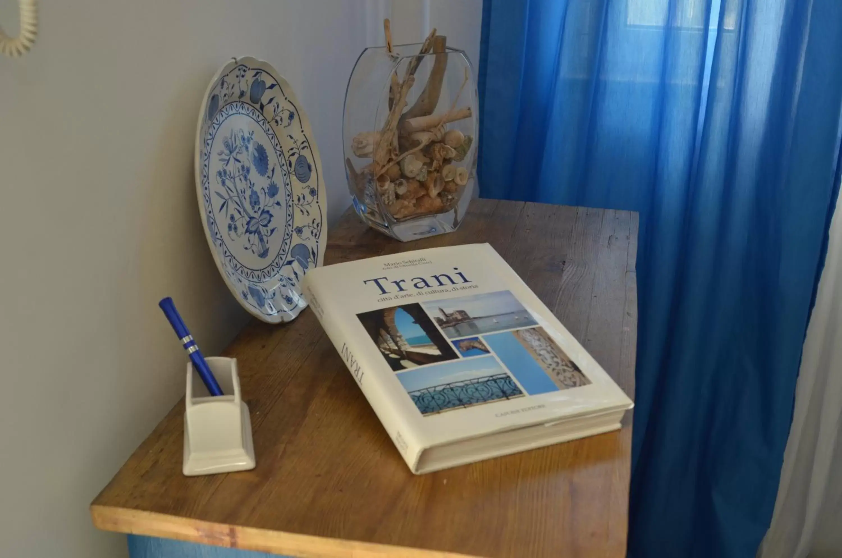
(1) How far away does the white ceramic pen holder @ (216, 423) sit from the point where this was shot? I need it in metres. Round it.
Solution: 1.02 metres
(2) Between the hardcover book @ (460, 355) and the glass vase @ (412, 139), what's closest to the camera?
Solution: the hardcover book
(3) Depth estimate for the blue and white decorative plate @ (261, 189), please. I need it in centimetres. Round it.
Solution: 127 centimetres
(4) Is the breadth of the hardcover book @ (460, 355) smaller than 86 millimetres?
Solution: no
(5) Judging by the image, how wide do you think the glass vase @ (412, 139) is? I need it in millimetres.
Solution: 162 millimetres
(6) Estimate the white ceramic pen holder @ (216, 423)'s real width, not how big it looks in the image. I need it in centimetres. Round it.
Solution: 6 centimetres
